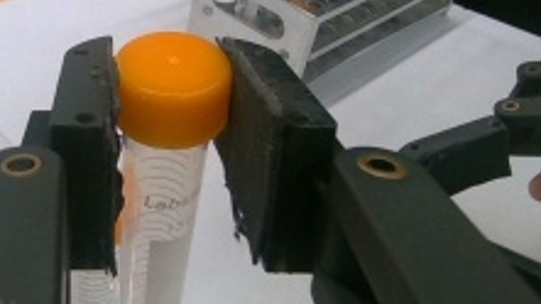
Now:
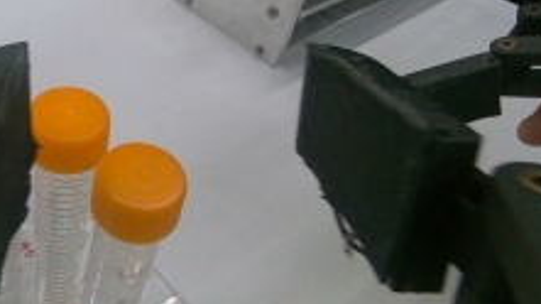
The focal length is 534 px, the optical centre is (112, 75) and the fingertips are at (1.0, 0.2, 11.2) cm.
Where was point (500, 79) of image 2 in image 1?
[507, 141]
